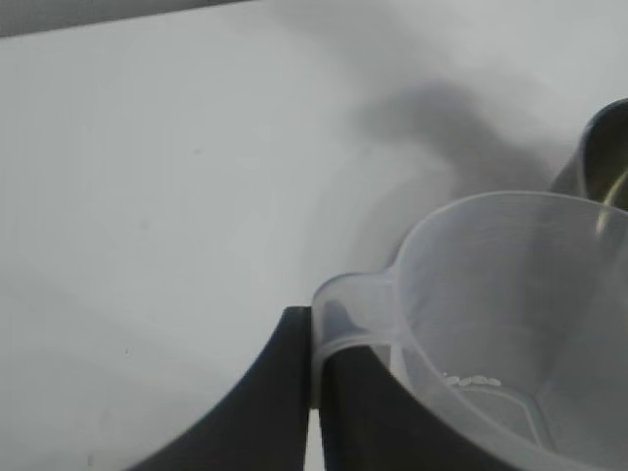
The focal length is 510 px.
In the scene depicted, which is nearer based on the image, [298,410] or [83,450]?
[298,410]

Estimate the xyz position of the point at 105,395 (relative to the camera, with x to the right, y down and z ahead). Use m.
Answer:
(-0.090, 0.073, 0.216)

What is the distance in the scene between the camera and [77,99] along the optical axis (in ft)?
0.970

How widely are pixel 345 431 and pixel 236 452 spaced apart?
0.050ft

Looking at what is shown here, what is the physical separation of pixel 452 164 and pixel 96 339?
0.254 m

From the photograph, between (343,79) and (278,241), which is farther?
(343,79)

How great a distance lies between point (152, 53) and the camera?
336mm

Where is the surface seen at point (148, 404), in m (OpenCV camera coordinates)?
(-0.073, 0.078, 0.219)

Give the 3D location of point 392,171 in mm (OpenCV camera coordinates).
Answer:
(49, -35, 341)

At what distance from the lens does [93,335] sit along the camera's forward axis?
8.97 inches

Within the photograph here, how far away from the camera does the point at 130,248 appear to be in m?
0.256

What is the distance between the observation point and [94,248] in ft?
0.820

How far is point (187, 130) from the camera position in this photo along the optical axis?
30.9 centimetres

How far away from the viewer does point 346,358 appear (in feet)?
0.305

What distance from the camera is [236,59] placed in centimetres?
36.5

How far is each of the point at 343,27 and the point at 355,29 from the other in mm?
11

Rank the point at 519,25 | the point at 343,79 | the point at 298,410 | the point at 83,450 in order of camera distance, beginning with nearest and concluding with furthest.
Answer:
the point at 298,410 → the point at 83,450 → the point at 343,79 → the point at 519,25

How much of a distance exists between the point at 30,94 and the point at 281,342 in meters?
0.266

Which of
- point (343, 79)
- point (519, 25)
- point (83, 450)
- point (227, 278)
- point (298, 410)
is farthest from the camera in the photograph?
point (519, 25)

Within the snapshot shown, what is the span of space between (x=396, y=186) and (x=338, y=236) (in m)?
0.063

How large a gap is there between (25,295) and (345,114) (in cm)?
23.0

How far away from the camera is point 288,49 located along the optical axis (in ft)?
1.282

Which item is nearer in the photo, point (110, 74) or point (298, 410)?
point (298, 410)
